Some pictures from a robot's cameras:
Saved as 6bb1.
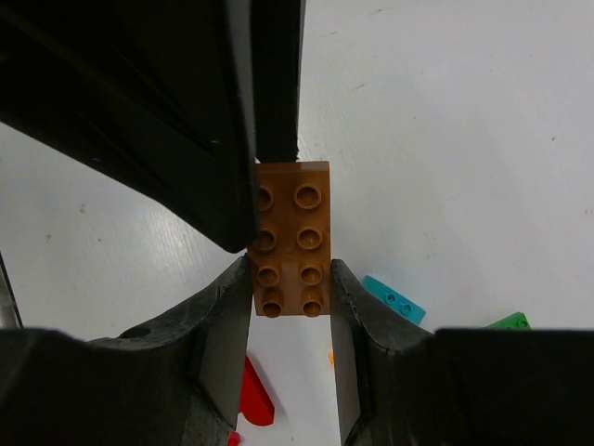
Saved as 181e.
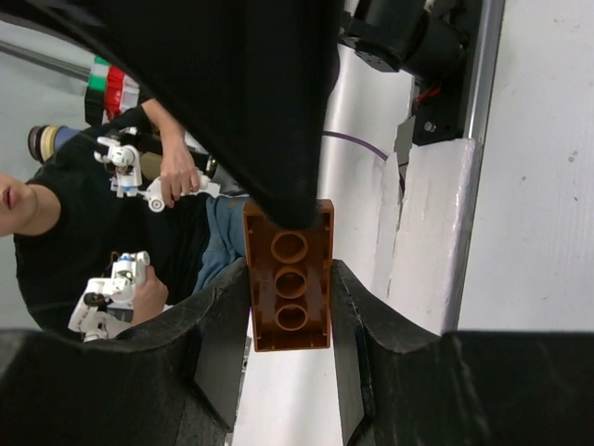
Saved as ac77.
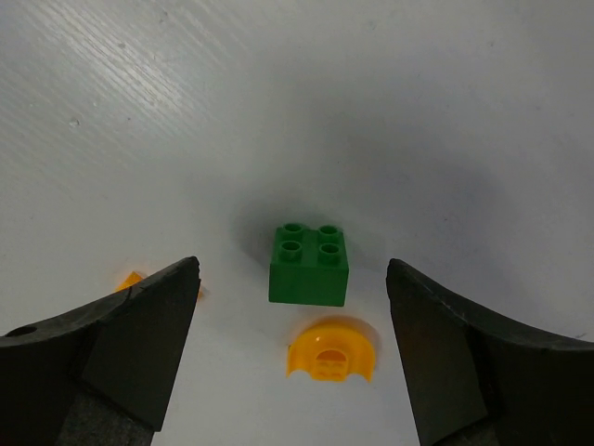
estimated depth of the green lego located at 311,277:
14.6 centimetres.
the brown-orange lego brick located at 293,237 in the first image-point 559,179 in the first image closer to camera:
The brown-orange lego brick located at 293,237 in the first image.
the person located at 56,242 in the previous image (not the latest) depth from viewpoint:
87.0 centimetres.
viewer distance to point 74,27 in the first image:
7.2 centimetres.
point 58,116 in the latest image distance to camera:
14.8 centimetres.
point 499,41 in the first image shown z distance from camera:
38.2 centimetres.
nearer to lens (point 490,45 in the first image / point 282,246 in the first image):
Point 282,246 in the first image.
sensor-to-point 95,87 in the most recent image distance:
14.3 centimetres.
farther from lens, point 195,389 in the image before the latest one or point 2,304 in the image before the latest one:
Point 2,304 in the image before the latest one.
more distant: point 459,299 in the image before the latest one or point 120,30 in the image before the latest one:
Point 459,299 in the image before the latest one.
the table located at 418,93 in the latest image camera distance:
14.2 centimetres.
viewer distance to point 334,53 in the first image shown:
37.3 centimetres.
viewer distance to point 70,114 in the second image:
190.3 centimetres.
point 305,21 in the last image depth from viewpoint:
13.1 centimetres.
